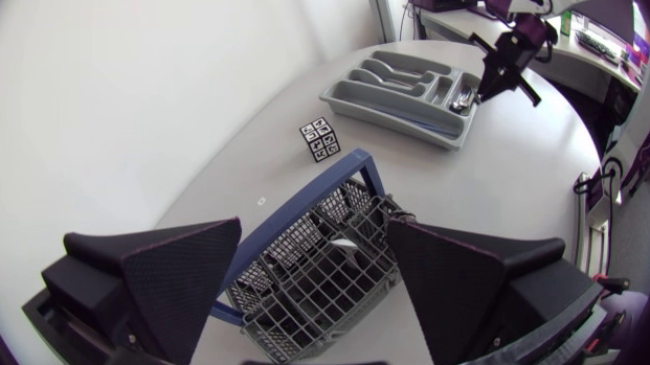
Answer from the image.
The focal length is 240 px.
In this photo, does the spot at pixel (x=509, y=157) lie less than 80 centimetres from the point the shot was taken from? Yes.
Estimate the camera's range to the spot at pixel (x=164, y=235). Use centimeters. Roughly is fine. Around 6 centimetres.
Which is nearer in depth, the spot at pixel (x=462, y=194) or the spot at pixel (x=380, y=65)? That would be the spot at pixel (x=462, y=194).
Am I right that the spot at pixel (x=157, y=156) is closer to the camera than the spot at pixel (x=434, y=134), or not? No.
Depth to the spot at pixel (x=353, y=149), please. Use centimeters. Roughly is fine. Somewhere near 51 centimetres.
